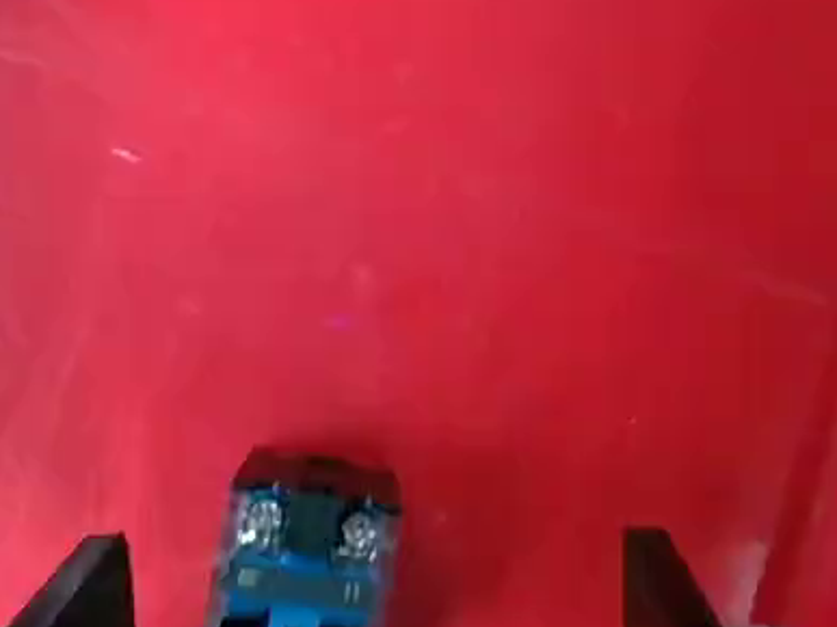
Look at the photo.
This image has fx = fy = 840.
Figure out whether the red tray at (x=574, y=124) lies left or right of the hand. right
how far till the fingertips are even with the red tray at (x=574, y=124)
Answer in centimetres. 3.5
